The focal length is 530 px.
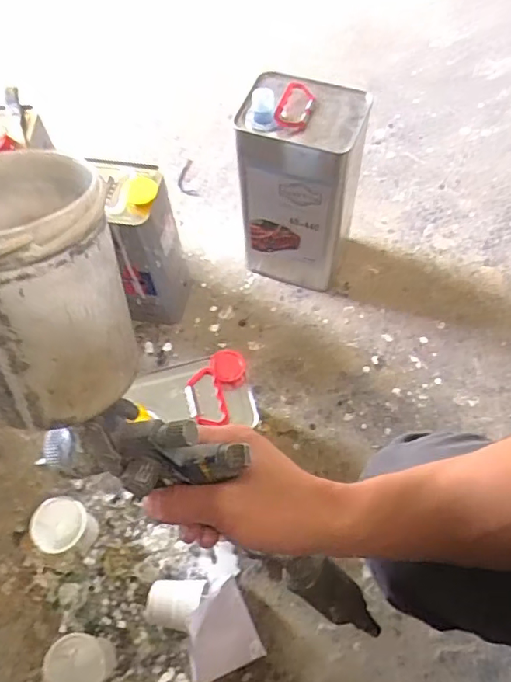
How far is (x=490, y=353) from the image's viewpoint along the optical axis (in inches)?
33.30

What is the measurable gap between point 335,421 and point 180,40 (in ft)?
2.203

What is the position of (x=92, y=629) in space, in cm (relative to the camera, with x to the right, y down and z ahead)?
(-21.1, 37.5, 68.2)

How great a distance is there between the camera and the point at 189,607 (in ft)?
2.117

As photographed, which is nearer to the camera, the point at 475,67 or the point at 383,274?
the point at 383,274

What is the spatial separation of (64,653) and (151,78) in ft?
3.175

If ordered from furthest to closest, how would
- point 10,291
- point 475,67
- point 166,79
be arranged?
1. point 475,67
2. point 166,79
3. point 10,291

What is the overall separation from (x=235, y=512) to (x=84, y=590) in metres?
0.499

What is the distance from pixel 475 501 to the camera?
0.330 m

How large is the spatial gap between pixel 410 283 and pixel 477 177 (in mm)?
280

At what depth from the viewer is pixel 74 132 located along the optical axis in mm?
1247

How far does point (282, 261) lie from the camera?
87.0 cm

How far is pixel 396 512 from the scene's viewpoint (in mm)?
321

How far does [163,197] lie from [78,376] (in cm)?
49.0

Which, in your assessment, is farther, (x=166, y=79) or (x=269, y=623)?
(x=166, y=79)

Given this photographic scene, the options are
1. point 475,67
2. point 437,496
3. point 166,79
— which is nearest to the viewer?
point 437,496

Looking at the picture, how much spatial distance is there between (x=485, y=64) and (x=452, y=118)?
173mm

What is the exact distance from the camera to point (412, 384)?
82.7 centimetres

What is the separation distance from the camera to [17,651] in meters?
0.677

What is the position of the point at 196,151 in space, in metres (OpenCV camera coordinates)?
(-0.119, -0.385, 1.069)

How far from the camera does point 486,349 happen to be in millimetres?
849

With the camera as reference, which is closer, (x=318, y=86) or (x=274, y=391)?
(x=318, y=86)

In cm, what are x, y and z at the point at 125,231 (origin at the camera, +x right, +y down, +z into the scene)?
(-17.3, -14.6, 69.8)
